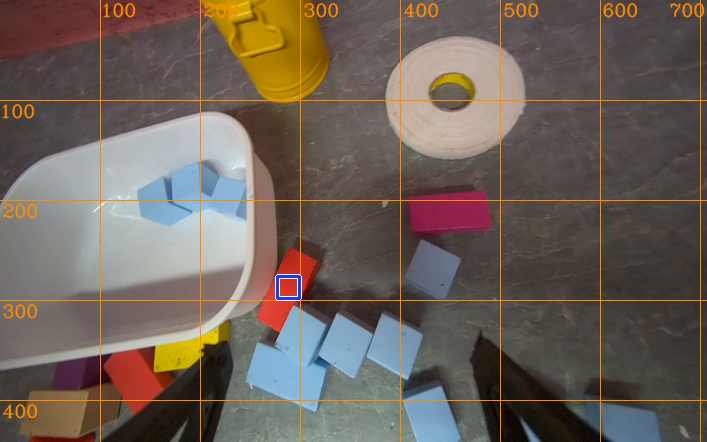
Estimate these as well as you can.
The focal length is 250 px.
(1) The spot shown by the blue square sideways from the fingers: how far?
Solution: left: 5.1 cm
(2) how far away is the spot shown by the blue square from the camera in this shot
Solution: around 20.6 cm
